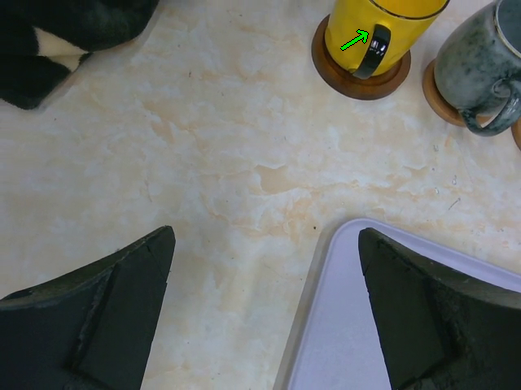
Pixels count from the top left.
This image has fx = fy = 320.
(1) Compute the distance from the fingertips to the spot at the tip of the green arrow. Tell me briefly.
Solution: Something like 215 mm.
